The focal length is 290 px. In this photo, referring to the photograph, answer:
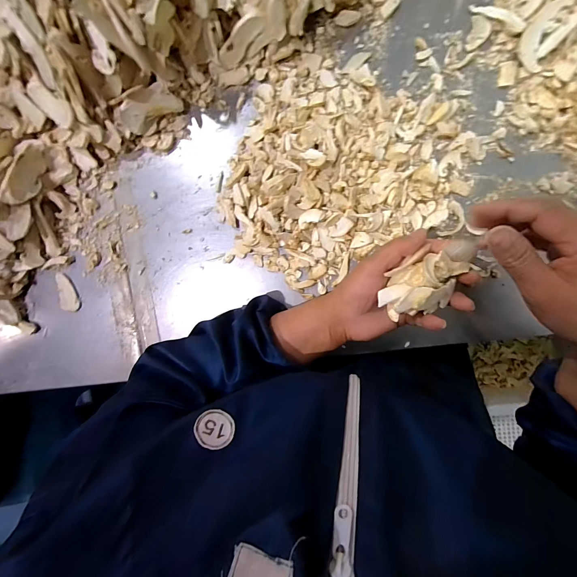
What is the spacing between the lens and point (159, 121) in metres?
0.364

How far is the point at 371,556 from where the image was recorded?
0.511 ft

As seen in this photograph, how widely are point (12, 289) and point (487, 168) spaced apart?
2.067 ft

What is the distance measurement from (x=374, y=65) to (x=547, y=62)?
0.182 m

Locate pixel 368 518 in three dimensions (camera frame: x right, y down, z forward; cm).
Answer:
(4.8, 13.7, 17.1)

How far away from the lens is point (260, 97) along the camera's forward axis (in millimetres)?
351

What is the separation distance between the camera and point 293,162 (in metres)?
0.338

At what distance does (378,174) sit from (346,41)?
0.163 metres

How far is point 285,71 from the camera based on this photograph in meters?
0.347

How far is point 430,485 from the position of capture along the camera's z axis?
0.195m

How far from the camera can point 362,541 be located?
0.161 metres

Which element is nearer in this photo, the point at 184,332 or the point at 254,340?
the point at 254,340

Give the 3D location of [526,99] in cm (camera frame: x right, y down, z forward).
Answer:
(26.2, -20.7, 31.7)

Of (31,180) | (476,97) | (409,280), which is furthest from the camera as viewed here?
(31,180)

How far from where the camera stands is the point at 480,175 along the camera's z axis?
0.329 meters

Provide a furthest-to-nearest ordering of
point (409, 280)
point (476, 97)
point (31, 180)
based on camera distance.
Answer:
1. point (31, 180)
2. point (476, 97)
3. point (409, 280)

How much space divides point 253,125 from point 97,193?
0.756 ft

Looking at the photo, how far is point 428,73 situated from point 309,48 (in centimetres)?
14.1

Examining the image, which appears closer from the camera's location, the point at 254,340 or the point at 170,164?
the point at 254,340

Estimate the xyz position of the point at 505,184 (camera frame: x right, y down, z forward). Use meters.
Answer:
(0.245, -0.117, 0.327)

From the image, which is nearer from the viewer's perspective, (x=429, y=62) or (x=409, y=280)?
(x=409, y=280)

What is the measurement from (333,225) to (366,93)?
6.17 inches

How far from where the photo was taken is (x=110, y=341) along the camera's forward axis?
41.0cm
